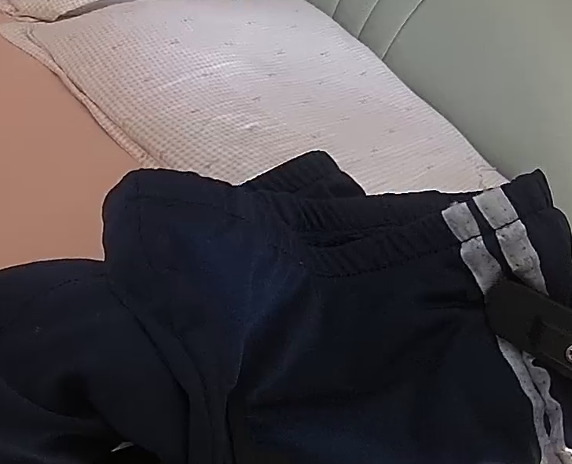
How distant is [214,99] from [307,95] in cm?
11.3

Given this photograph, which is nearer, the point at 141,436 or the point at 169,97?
the point at 141,436

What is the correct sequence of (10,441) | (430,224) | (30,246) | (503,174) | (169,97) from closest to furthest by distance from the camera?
(10,441)
(430,224)
(30,246)
(169,97)
(503,174)

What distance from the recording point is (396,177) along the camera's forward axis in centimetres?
44.1

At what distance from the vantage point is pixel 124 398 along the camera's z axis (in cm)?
8.7

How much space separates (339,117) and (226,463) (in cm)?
44.0

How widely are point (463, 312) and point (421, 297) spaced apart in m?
0.02

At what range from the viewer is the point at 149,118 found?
1.297 ft

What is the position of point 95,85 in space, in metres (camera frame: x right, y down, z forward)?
(-0.168, -0.139, 0.409)

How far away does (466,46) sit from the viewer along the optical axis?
22.08 inches

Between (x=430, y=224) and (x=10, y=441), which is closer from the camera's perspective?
(x=10, y=441)

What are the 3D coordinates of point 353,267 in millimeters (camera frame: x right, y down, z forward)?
(20, 10, 141)

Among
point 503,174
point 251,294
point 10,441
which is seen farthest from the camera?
point 503,174

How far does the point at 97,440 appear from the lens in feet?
0.28

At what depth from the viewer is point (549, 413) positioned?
0.437 ft

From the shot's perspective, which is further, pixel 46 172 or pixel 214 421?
pixel 46 172

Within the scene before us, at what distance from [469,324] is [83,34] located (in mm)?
457

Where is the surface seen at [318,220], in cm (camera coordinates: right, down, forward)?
(1.0, -0.4, 14.5)

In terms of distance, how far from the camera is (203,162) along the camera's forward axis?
0.37m

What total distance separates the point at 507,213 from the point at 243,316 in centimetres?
9.4

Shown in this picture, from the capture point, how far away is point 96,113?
39.9 cm

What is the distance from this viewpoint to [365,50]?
2.056ft

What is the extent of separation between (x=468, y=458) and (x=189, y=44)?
0.45 m
